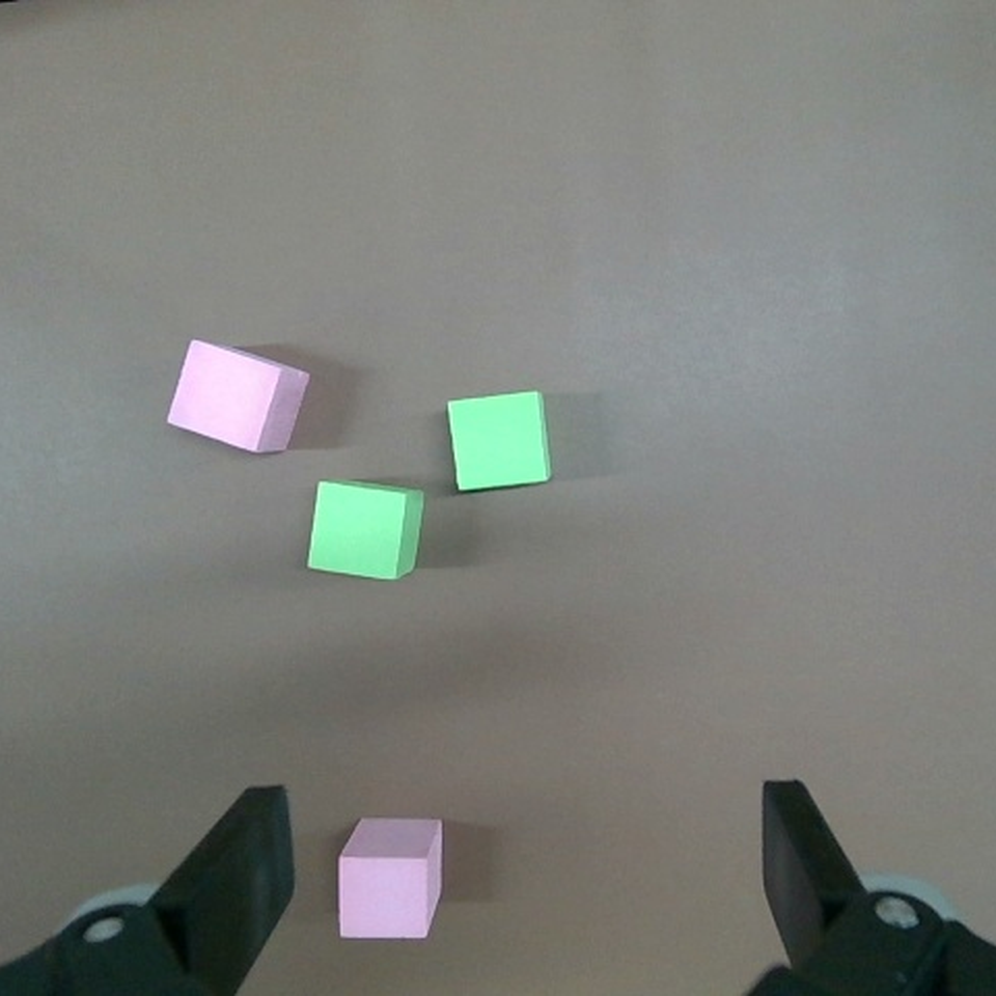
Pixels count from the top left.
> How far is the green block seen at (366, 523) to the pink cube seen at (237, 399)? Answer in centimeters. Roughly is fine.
12 cm
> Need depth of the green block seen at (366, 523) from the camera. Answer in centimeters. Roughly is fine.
53 cm
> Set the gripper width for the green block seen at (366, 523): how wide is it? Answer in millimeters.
69 mm
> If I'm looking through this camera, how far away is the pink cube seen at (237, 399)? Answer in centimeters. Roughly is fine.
53 cm
